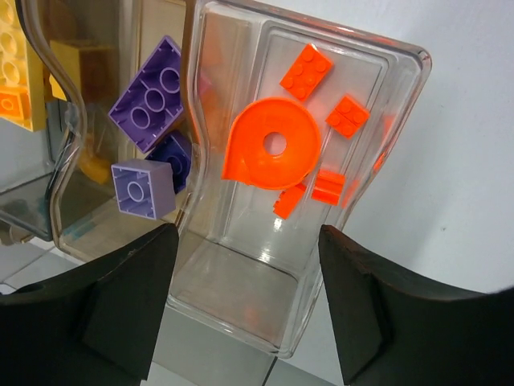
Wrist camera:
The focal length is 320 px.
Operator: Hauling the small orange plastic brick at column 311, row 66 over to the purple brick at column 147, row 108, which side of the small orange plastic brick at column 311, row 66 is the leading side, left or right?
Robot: left
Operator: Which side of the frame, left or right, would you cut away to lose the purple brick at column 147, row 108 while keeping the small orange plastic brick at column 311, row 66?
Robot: left
